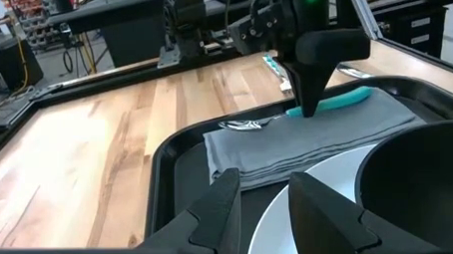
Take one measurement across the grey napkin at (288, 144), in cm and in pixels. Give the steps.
True size ≈ 24.9 cm
Edge pixels: (208, 166), (412, 111)
Size in the image = √((412 − 208)² + (166 − 111)²) = 211 px
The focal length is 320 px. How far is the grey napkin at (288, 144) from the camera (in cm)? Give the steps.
Depth = focal length × true size / size in the image = 320 × 24.9 / 211 = 37.8 cm
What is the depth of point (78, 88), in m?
0.701
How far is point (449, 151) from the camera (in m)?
0.218
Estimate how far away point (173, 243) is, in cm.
6.0
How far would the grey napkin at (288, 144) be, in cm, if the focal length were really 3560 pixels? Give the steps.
Depth = focal length × true size / size in the image = 3560 × 24.9 / 211 = 420.1 cm
